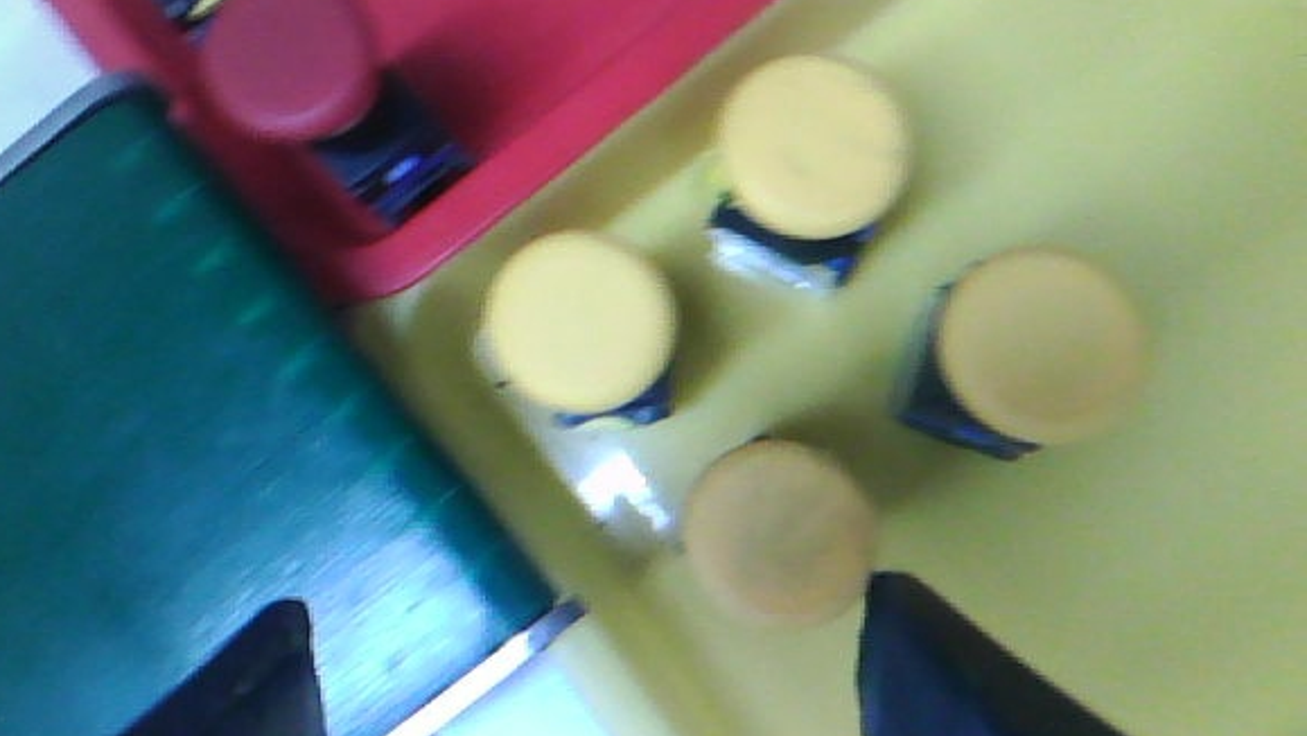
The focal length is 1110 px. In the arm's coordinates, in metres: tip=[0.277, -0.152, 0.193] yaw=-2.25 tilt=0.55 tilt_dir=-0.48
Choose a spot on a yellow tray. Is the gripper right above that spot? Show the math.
Yellow tray: at (1084, 25)
Where the gripper would land: (686, 609)
Gap right in the image ≈ 0.110 m
Gap up in the image ≈ 0.148 m
Image right, in the arm's axes = (cos(yaw), sin(yaw)) = (cos(-2.25), sin(-2.25)) = (-0.628, -0.778)
Image up, in the arm's axes = (-sin(yaw), cos(yaw)) = (0.778, -0.628)
Move = gap right × image right + gap up × image up = 0.110 × (-0.628, -0.778) + 0.148 × (0.778, -0.628) = (0.046, -0.179) m
Goal = tip + move = (0.277, -0.152) + (0.046, -0.179) = (0.323, -0.331) m
Length of the move = √(0.046² + (-0.179)²) = 0.185 m
Lined up (within 0.02 m)? 0.185 ≥ 0.02, so no
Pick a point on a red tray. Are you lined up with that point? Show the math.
Red tray: at (542, 14)
Where the gripper would land: (686, 609)
Gap right in the image ≈ -0.033 m
Gap up in the image ≈ 0.164 m
Image right, in the arm's axes = (cos(yaw), sin(yaw)) = (cos(-2.25), sin(-2.25)) = (-0.628, -0.778)
Image up, in the arm's axes = (-sin(yaw), cos(yaw)) = (0.778, -0.628)
Move = gap right × image right + gap up × image up = -0.033 × (-0.628, -0.778) + 0.164 × (0.778, -0.628) = (0.148, -0.077) m
Goal = tip + move = (0.277, -0.152) + (0.148, -0.077) = (0.425, -0.229) m
Length of the move = √(0.148² + (-0.077)²) = 0.167 m
Lined up (within 0.02 m)? 0.167 ≥ 0.02, so no
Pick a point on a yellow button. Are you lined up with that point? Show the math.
Yellow button: at (813, 132)
Where the gripper would land: (686, 609)
Gap right in the image ≈ 0.033 m
Gap up in the image ≈ 0.096 m
Image right, in the arm's axes = (cos(yaw), sin(yaw)) = (cos(-2.25), sin(-2.25)) = (-0.628, -0.778)
Image up, in the arm's axes = (-sin(yaw), cos(yaw)) = (0.778, -0.628)
Move = gap right × image right + gap up × image up = 0.033 × (-0.628, -0.778) + 0.096 × (0.778, -0.628) = (0.054, -0.086) m
Goal = tip + move = (0.277, -0.152) + (0.054, -0.086) = (0.331, -0.238) m
Length of the move = √(0.054² + (-0.086)²) = 0.102 m
Lined up (within 0.02 m)? 0.102 ≥ 0.02, so no
